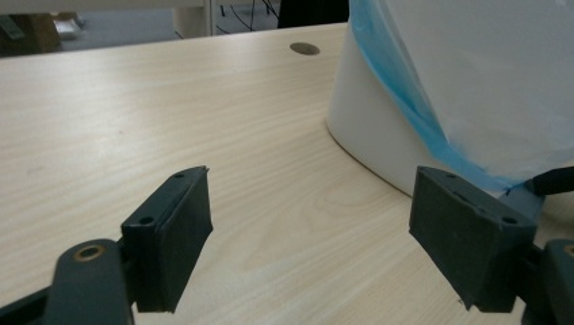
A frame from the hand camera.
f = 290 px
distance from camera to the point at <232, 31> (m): 1.941
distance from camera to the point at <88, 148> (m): 0.246
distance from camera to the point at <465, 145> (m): 0.196
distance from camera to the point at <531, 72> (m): 0.148
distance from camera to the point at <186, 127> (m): 0.282
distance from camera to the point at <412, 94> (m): 0.203
